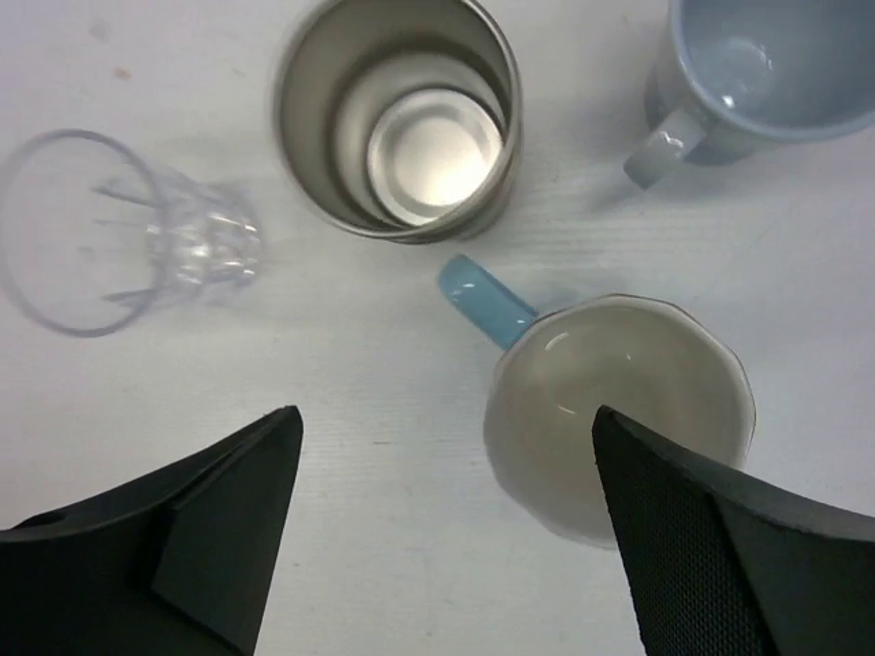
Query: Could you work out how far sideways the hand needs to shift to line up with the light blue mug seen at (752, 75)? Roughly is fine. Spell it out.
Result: Right: one hundred thirty-seven millimetres.
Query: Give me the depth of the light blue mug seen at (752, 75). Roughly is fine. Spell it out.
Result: Two hundred thirty-seven millimetres.
